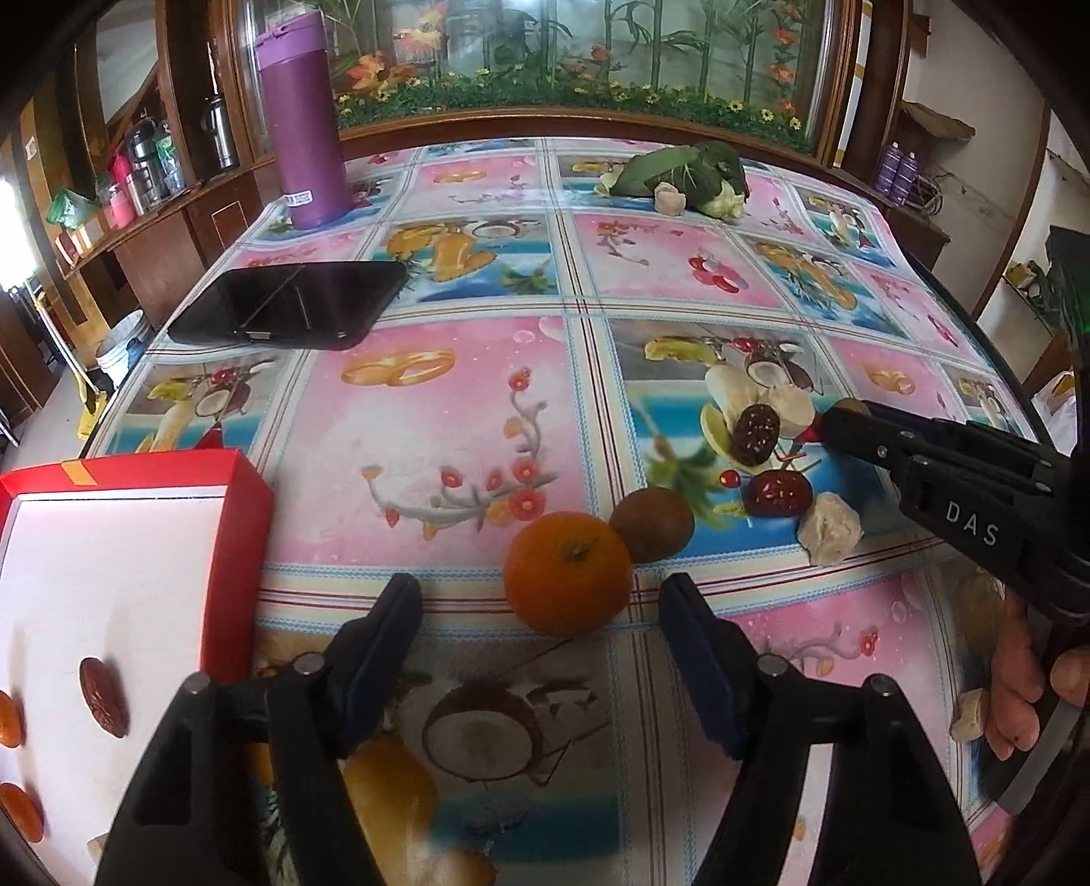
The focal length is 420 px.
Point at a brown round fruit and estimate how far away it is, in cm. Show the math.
Position in the image: (652, 523)
Endpoints: (634, 491), (674, 555)
Size in the image = sqrt((674 - 634)**2 + (555 - 491)**2) = 75 px
True size ~ 2.3 cm
Distance from the camera = focal length * true size / size in the image = 420 * 2.3 / 75 = 12.9 cm
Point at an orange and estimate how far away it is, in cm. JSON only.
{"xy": [567, 571], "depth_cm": 10.0}
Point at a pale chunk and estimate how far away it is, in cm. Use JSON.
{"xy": [670, 201], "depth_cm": 28.9}
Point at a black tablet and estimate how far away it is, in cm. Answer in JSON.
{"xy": [293, 304], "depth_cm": 20.0}
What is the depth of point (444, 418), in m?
0.165
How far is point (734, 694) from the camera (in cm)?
6.5
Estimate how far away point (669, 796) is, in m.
0.089
